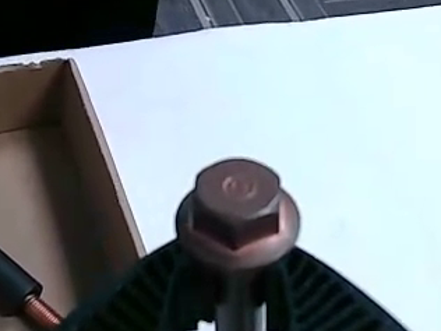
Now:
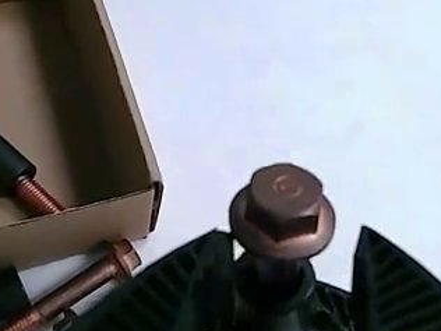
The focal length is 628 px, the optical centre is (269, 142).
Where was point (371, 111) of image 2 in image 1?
[356, 209]
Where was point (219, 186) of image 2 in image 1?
hidden
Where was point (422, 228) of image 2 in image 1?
[412, 321]
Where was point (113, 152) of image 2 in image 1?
[115, 267]
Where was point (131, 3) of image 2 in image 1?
[128, 123]
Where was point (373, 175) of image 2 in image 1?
[361, 272]
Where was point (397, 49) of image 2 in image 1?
[376, 149]
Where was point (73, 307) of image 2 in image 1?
out of view
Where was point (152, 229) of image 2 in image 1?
out of view
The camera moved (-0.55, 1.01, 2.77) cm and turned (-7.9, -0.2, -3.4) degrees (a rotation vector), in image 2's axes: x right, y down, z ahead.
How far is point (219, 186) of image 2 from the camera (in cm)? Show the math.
Same point in image 1: hidden, so can't triangulate
Depth ~ 33.3 cm
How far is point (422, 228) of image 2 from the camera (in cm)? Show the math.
Same point in image 1: (412, 321)
Lens distortion: small
Without the rotation = (412, 321) rotated by (7.9, 0.2, 3.4) degrees = (402, 238)
Disparity in x = 402 - 422 = -20 px
Pixels from centre = 402 - 269 = 133 px
Depth = (focal length * move right - pixels from centre * move ahead) / disparity = (628 * (-0.55) - 133 * 2.77) / (-20) = (-345.4 - 368.41) / (-20) = -713.81 / (-20) = 35.7 cm
